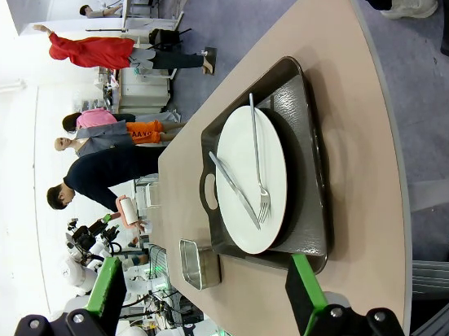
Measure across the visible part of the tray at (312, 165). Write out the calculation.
Physical size ≈ 29.9 cm
Edges: (255, 82), (270, 264)
Size in pixels = √((270 − 255)² + (264 − 82)²) = 183 px
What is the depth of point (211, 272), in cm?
69.2
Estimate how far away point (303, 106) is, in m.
0.38
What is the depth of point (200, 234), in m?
0.84
